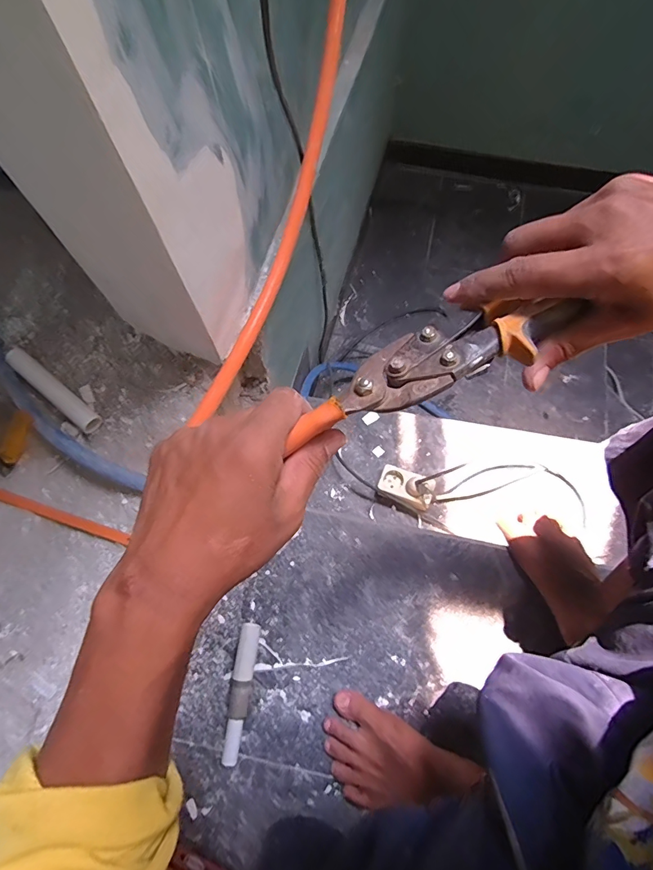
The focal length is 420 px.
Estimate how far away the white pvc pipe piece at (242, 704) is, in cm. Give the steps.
Endpoints: (250, 622), (229, 767)
Physical span ≈ 19.4 cm
Span in pixels = √((250 - 229)² + (767 - 622)²) = 147 px
Distance = focal length × physical span / span in pixels = 420 × 19.4 / 147 = 55.4 cm
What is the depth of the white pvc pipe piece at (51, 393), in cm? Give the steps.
Endpoints: (9, 351), (98, 428)
Physical span ≈ 15.0 cm
Span in pixels = √((98 - 9)² + (428 - 351)²) = 118 px
Distance = focal length × physical span / span in pixels = 420 × 15.0 / 118 = 53.4 cm
